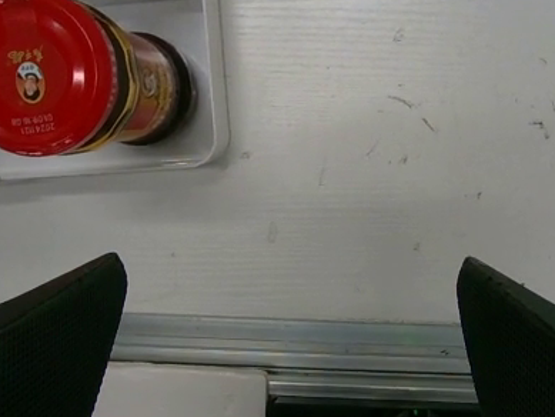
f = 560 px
[INFO] further back: point 431,110 or point 7,370: point 431,110
[INFO] distance from point 358,154 to point 431,110 (cm): 5.2
[INFO] distance from point 254,344 to point 7,370 (cm): 28.9
[INFO] point-to-point distance point 415,317–point 116,67 (cm): 24.0
